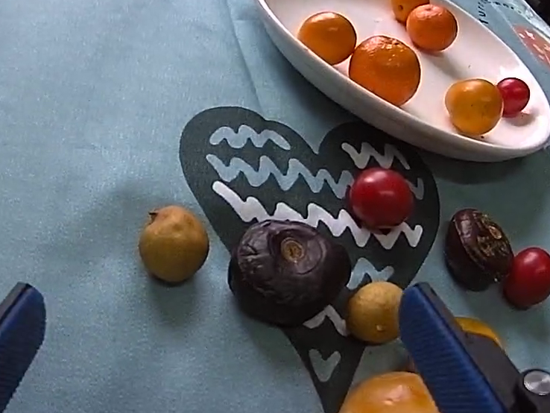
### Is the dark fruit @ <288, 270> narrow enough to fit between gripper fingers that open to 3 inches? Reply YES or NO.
YES

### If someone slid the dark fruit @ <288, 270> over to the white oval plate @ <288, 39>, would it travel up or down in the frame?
up

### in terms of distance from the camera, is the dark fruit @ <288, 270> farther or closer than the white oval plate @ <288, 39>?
closer

